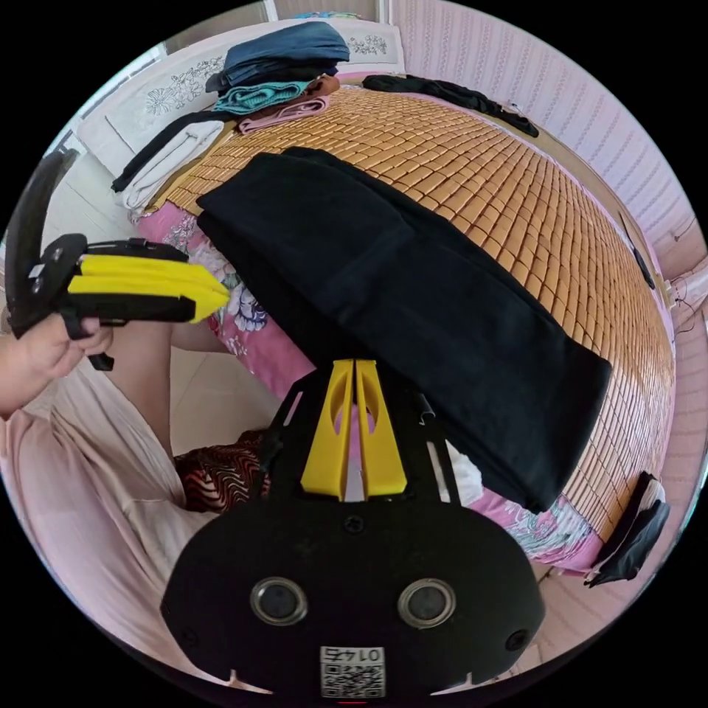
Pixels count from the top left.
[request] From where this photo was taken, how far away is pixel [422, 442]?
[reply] about 7.1cm
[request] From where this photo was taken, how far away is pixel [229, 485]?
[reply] about 27.0cm
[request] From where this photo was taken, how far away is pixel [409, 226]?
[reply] about 19.3cm
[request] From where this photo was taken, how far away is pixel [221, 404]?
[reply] about 80.9cm
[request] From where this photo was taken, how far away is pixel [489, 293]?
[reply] about 17.7cm
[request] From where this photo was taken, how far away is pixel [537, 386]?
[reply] about 15.8cm
